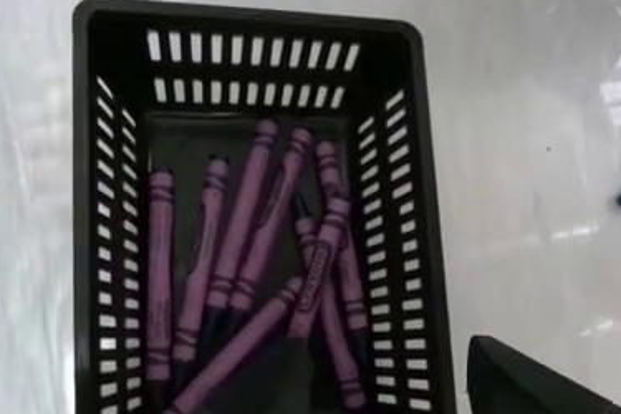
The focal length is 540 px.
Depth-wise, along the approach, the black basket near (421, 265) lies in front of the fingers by 76mm.
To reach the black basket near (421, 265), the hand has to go right.
